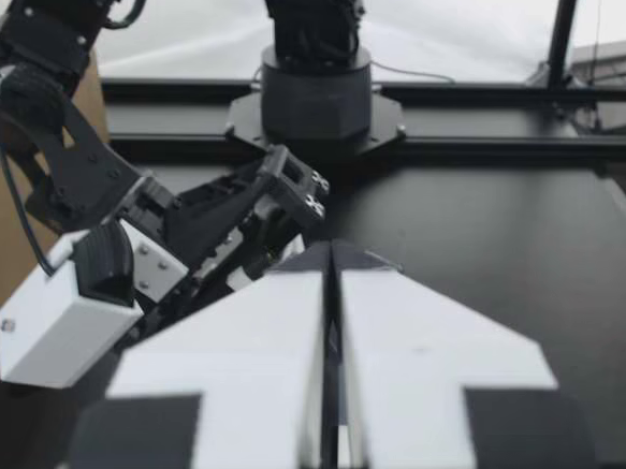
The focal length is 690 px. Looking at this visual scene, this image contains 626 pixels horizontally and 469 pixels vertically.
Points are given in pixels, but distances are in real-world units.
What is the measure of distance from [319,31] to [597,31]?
562mm

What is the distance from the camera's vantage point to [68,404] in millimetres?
464

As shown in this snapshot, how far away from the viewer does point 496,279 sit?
0.57 meters

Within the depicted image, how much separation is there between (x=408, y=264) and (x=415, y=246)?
2.9 centimetres

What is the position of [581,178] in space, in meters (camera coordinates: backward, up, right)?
(-0.704, 0.058, 0.280)

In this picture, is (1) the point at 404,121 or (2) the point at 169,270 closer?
(2) the point at 169,270

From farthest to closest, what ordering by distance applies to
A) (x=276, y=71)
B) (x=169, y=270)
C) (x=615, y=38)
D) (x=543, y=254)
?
(x=615, y=38) → (x=276, y=71) → (x=543, y=254) → (x=169, y=270)

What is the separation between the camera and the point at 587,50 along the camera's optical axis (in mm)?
1009

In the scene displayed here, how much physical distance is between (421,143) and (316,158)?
0.12m

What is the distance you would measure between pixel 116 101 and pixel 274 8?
309 millimetres

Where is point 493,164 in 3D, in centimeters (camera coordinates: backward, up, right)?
(-73.1, 7.5, 19.4)

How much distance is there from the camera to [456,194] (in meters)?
0.68

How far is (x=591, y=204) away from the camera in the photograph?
66.2cm

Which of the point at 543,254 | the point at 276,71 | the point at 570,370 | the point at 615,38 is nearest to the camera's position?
the point at 570,370

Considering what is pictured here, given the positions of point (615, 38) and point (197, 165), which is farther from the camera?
point (615, 38)

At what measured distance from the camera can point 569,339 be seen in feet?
1.66

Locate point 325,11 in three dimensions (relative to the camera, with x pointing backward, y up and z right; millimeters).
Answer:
(-646, 212, 12)

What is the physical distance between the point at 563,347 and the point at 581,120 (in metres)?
0.42

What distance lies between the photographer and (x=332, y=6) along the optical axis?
64.0cm

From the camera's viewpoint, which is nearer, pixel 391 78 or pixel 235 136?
pixel 235 136

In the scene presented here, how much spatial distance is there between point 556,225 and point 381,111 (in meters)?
0.25

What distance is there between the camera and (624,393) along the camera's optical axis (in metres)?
0.46

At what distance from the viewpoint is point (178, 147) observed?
2.495 feet
